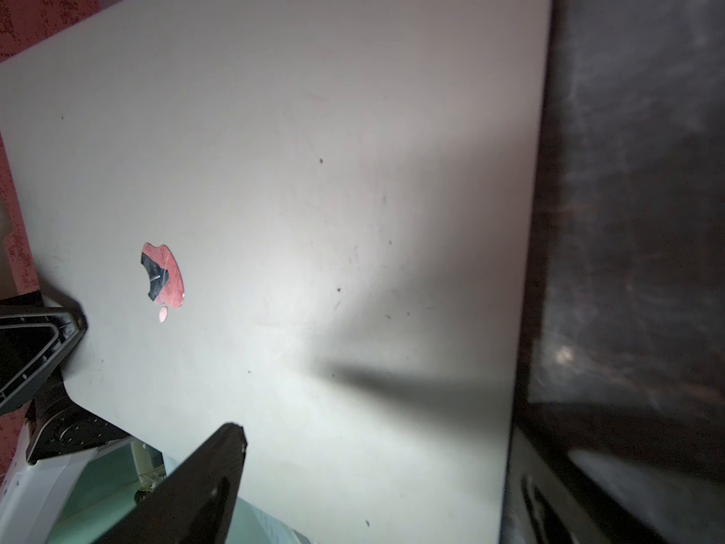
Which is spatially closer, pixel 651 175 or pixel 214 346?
pixel 651 175

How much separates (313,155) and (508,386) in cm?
8.5

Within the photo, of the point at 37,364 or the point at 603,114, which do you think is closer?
the point at 603,114

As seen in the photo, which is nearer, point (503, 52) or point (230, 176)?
point (503, 52)

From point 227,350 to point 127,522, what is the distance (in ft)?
0.25

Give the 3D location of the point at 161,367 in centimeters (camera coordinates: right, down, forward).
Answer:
(-11.2, 4.9, 17.3)

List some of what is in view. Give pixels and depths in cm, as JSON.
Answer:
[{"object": "lid", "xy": [292, 212], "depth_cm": 10.0}, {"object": "table", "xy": [670, 236], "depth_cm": 6.0}]

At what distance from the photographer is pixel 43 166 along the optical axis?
0.19 m

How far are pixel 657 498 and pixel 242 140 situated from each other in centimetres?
14.7

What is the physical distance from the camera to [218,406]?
0.15 m

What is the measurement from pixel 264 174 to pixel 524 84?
0.08 metres

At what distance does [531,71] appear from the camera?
6.6 centimetres

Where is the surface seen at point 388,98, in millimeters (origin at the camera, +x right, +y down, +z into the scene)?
(7, -41, 77)

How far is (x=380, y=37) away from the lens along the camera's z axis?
0.07 metres

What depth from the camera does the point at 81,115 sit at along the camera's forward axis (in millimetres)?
156

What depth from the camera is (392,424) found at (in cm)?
10.7

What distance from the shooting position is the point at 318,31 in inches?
3.23

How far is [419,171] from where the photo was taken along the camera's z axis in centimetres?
7.7
